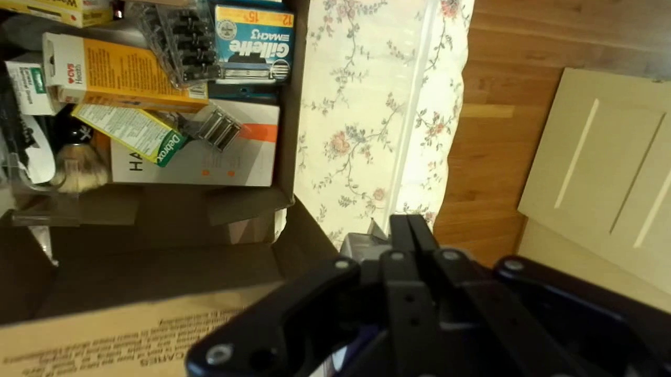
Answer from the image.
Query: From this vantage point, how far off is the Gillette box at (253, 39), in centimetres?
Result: 41.8 cm.
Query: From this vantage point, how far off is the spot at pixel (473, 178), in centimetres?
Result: 186.7 cm.
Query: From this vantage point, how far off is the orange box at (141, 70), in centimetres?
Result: 37.3 cm.
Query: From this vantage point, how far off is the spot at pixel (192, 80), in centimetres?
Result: 38.4 cm.
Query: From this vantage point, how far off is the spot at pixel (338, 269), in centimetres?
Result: 11.7 cm.
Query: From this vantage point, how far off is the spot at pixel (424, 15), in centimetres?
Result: 54.9 cm.
